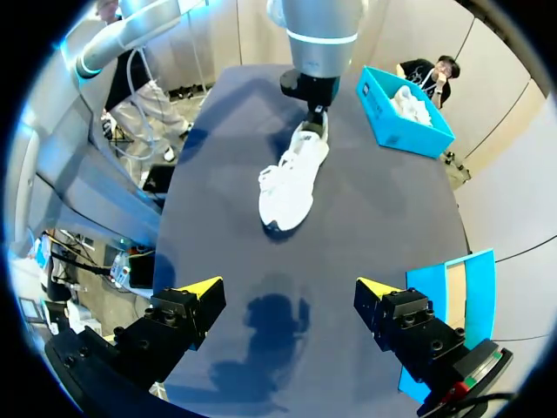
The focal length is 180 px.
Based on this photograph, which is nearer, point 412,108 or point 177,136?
point 412,108

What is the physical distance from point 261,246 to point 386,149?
1.660 feet

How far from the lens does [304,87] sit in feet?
0.900

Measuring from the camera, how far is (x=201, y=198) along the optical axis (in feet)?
1.421

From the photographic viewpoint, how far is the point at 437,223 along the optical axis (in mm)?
448

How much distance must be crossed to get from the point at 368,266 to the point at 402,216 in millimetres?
184

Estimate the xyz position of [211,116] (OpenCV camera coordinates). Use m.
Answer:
(-0.286, -0.353, 0.549)

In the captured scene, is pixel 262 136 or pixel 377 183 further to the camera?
pixel 262 136

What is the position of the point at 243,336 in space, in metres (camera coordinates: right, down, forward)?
(-0.102, 0.265, 0.324)

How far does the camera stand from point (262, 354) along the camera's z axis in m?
0.311

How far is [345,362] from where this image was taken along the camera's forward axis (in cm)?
30.8

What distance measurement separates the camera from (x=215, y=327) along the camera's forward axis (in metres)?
0.326

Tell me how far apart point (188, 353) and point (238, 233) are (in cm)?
33.5

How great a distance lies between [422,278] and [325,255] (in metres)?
0.289

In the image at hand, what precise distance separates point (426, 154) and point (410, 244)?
1.278ft

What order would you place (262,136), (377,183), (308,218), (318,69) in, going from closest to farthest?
(318,69)
(308,218)
(377,183)
(262,136)

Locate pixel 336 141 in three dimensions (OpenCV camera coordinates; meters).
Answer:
(0.142, -0.225, 0.525)

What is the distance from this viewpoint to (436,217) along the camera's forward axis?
17.91 inches

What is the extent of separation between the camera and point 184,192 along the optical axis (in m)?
0.436

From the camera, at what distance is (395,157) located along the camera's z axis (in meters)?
0.525

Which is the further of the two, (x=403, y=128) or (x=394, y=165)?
(x=394, y=165)

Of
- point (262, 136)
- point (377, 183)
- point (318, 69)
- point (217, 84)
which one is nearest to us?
point (318, 69)

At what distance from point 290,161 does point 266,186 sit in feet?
0.245
